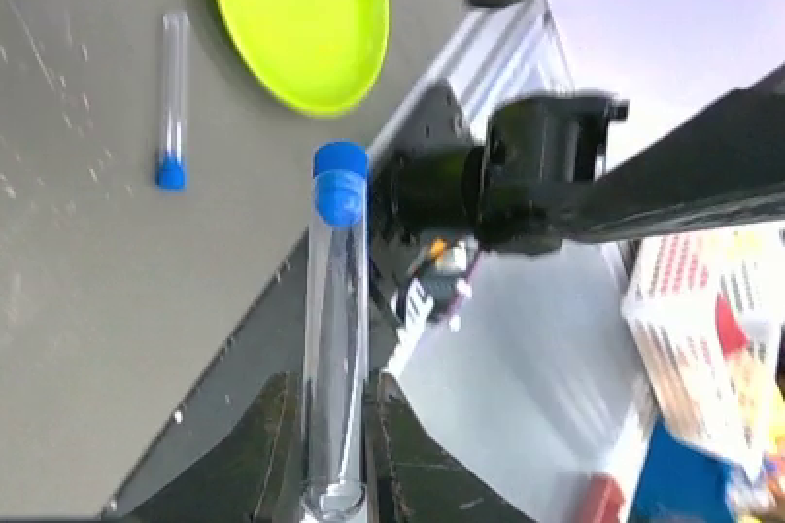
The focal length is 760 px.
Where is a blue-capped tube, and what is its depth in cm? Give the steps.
Position in the image: (337, 335)
Edge pixels: (305, 332), (367, 334)
Size in the image = sqrt((367 - 305)^2 + (334 - 332)^2) = 62 px
True size: about 1.2 cm
Distance = focal length * true size / size in the image = 760 * 1.2 / 62 = 14.7 cm
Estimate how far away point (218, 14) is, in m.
0.40
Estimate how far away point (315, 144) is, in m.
0.46
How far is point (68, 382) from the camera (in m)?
0.34
